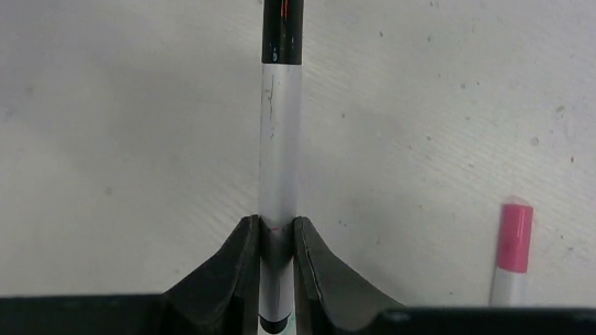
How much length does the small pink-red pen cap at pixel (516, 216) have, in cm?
3.0 cm.

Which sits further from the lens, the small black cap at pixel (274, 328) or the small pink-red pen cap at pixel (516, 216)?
The small pink-red pen cap.

